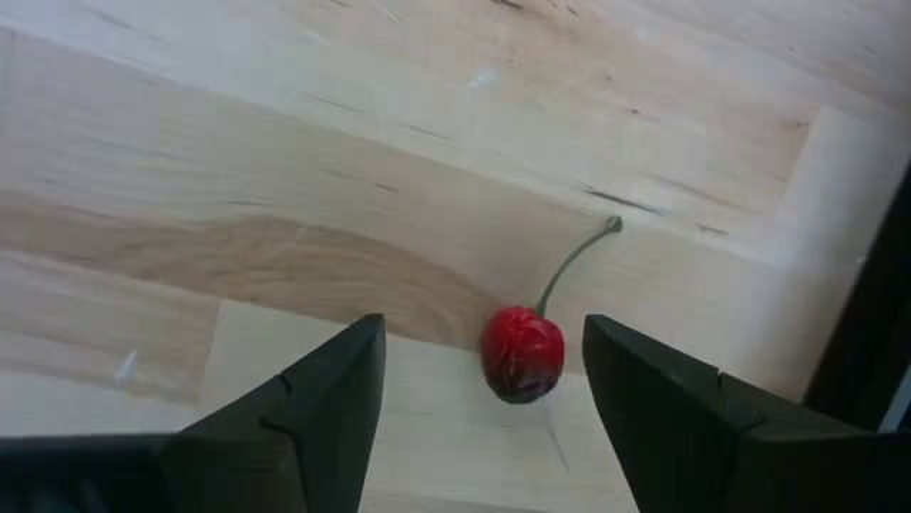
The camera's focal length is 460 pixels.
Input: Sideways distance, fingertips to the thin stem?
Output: 3.3 centimetres right
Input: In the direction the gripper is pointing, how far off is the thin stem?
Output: 2.5 centimetres
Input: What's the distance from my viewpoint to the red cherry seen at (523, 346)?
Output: 11.4 centimetres
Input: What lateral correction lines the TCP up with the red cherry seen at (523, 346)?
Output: 0.7 centimetres right
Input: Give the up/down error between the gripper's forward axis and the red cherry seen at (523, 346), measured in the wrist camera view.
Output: 0.6 centimetres down
